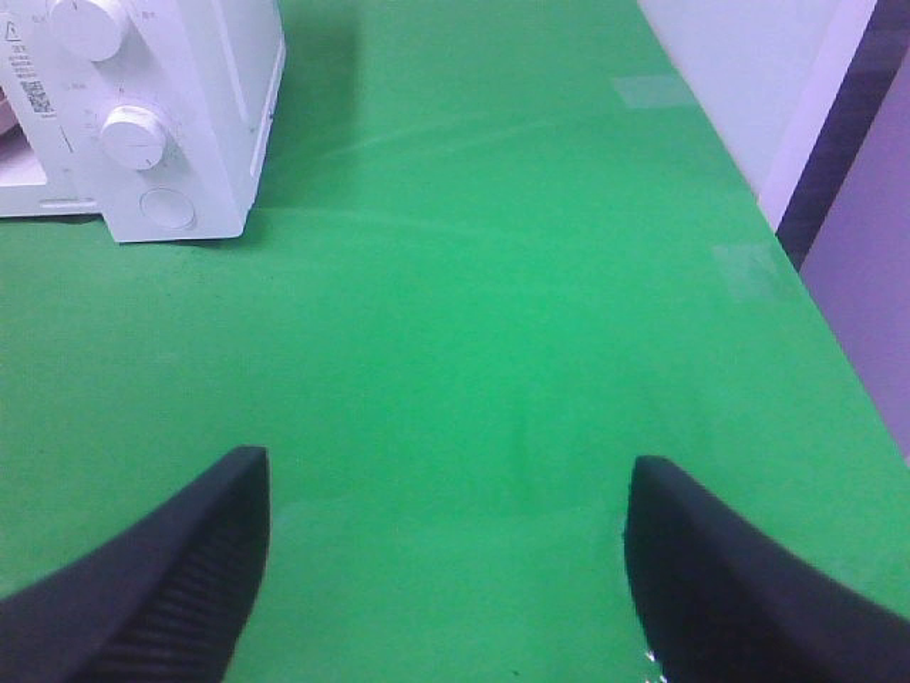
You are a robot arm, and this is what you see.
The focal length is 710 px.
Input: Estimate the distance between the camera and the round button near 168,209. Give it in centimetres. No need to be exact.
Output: 49
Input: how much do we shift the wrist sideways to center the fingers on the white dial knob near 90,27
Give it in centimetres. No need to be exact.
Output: left 19
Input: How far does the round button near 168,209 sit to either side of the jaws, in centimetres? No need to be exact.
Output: left 19
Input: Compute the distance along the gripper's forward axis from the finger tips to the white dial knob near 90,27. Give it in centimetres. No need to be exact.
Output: 32
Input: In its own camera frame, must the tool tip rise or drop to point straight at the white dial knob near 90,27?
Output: up
